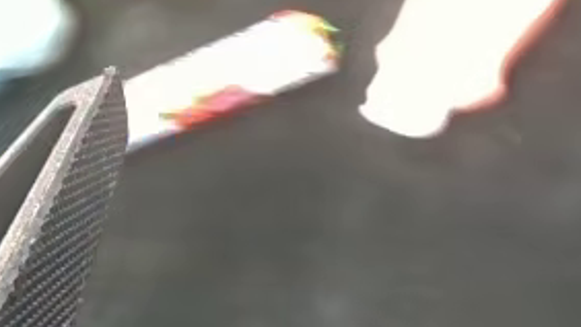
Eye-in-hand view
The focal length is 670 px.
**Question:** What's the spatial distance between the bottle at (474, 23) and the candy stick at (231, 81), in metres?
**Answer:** 0.123 metres.

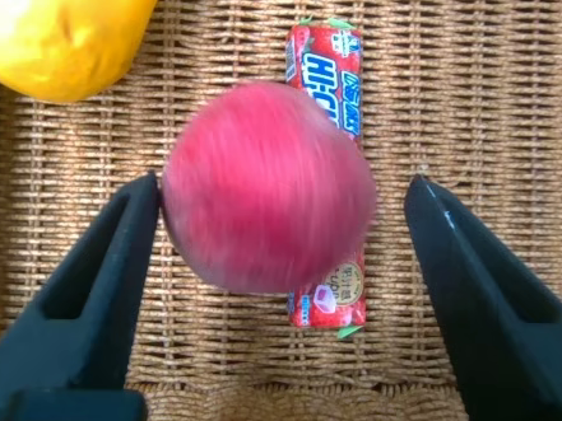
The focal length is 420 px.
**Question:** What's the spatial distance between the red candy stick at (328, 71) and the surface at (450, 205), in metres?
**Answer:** 0.086 metres.

